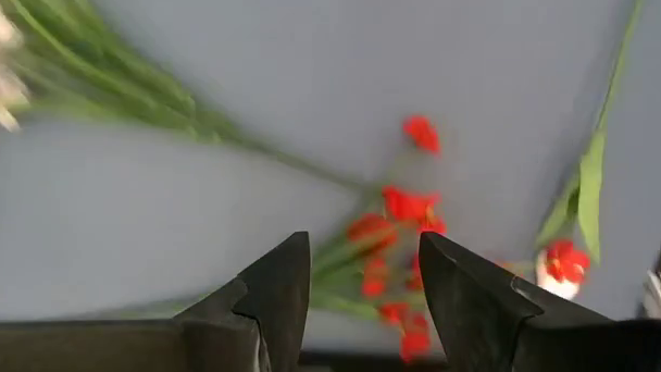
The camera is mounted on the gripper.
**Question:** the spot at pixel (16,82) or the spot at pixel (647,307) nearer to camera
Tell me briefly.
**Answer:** Going with the spot at pixel (16,82).

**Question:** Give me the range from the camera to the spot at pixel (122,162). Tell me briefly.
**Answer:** Around 232 mm.

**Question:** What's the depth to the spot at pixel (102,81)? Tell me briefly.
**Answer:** Maybe 204 mm.

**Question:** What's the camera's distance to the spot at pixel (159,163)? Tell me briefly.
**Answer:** The spot at pixel (159,163) sits about 236 mm away.

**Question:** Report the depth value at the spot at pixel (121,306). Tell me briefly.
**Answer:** Depth: 250 mm.

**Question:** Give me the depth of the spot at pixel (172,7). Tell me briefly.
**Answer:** About 219 mm from the camera.

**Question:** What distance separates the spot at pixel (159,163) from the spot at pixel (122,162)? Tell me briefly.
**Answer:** About 23 mm.

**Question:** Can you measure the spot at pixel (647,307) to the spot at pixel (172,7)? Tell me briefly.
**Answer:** That's roughly 476 mm.

